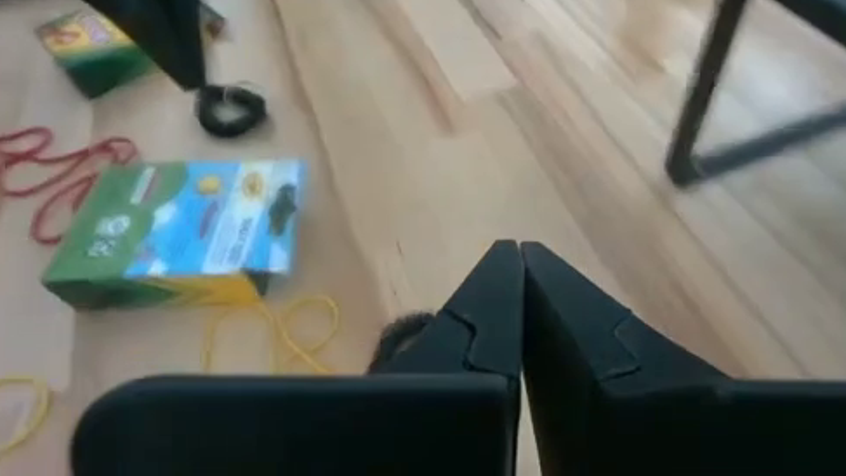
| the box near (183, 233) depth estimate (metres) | 0.27 |
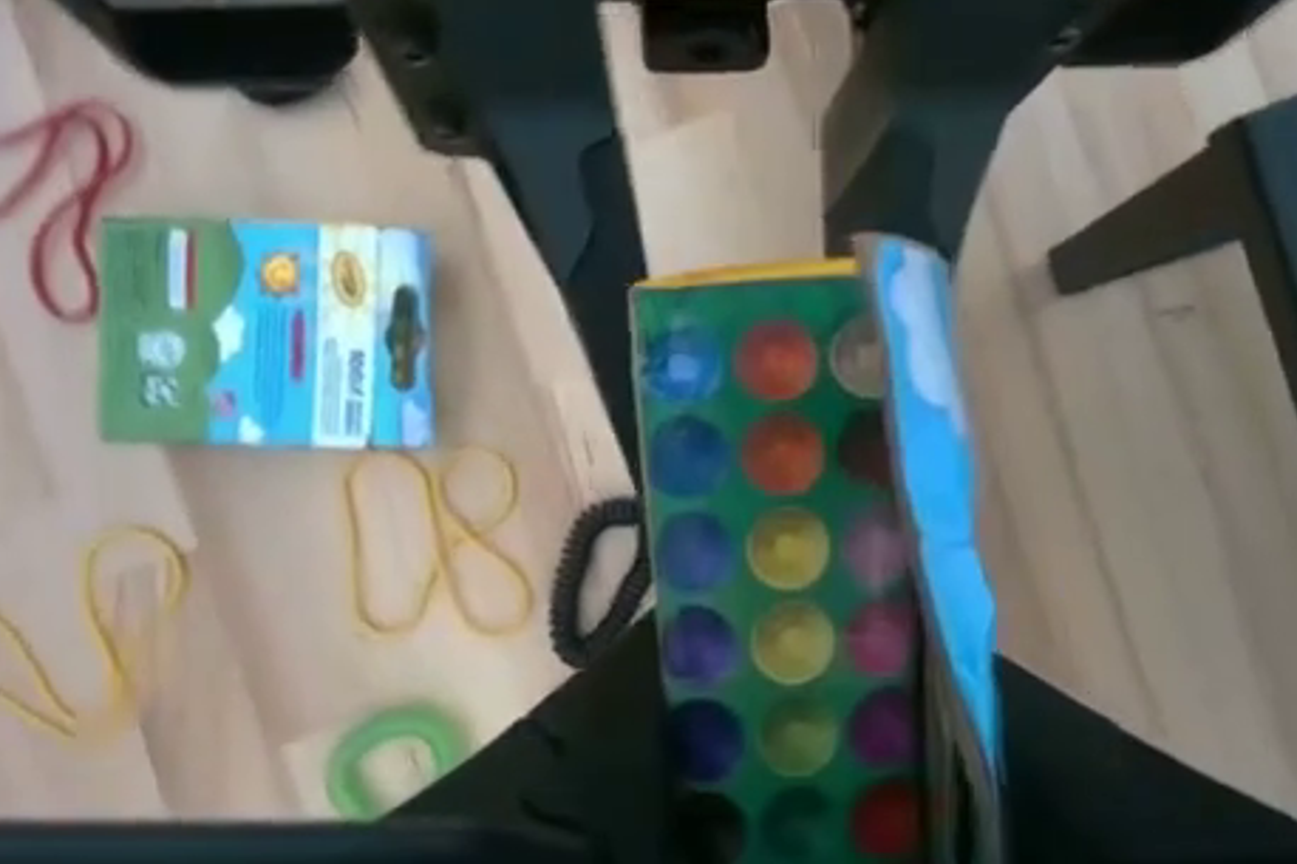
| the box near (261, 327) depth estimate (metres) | 0.30 |
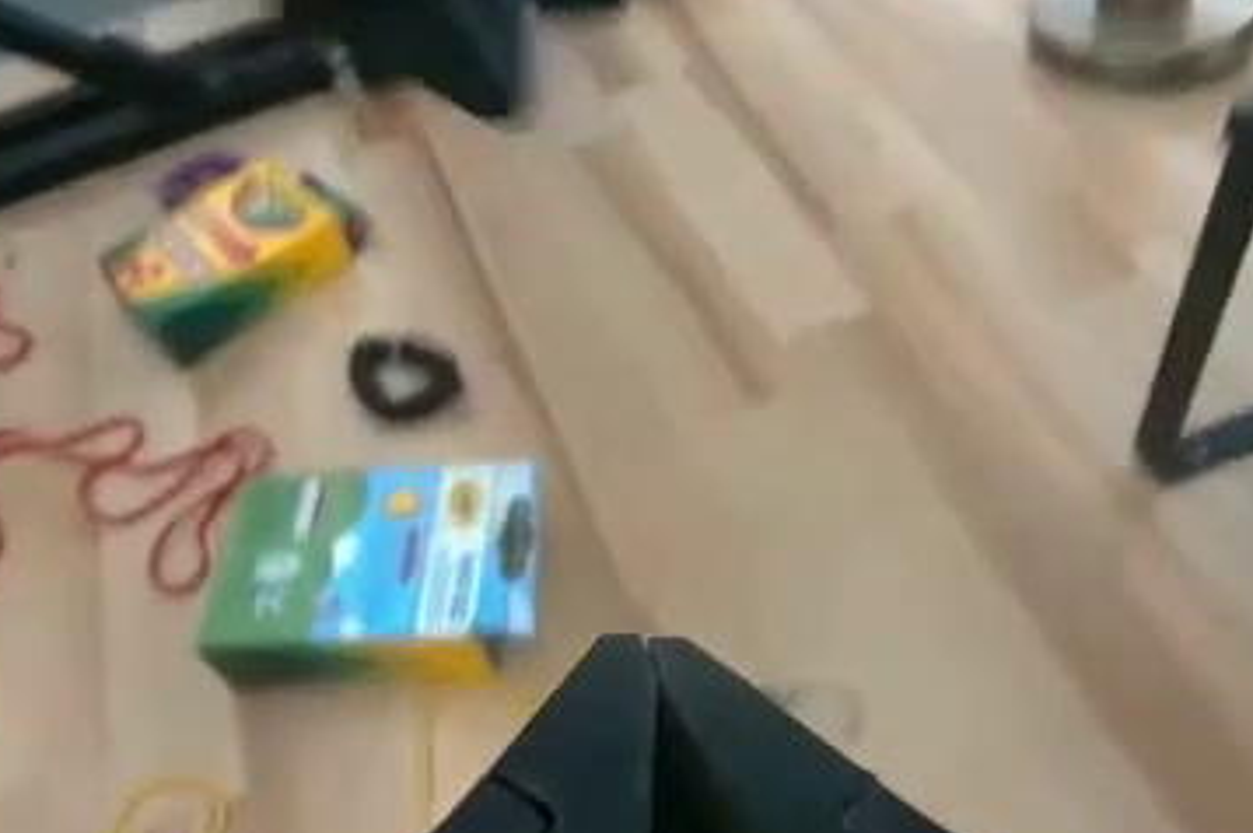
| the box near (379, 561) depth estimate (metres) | 0.38 |
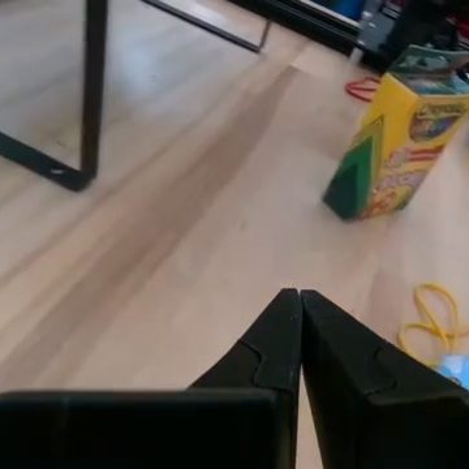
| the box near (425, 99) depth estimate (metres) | 0.23 |
